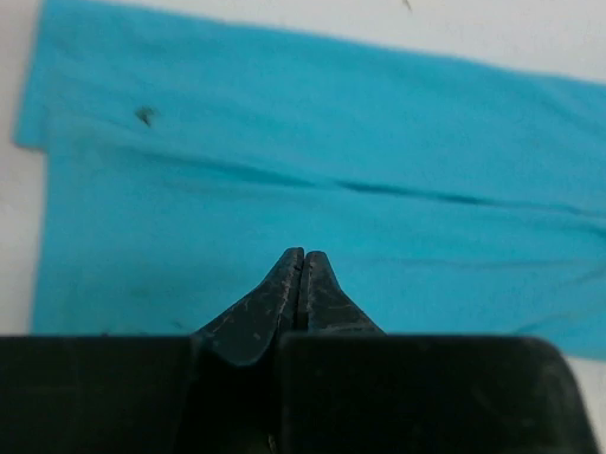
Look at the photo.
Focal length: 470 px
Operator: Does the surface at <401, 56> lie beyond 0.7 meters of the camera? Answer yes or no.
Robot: no
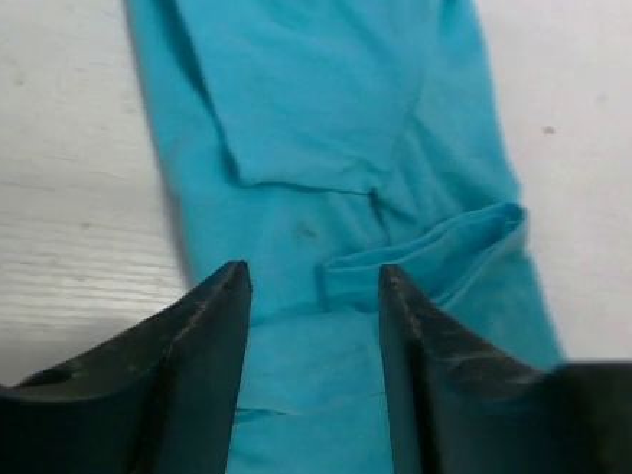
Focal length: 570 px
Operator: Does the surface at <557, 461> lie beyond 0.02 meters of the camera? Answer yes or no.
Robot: yes
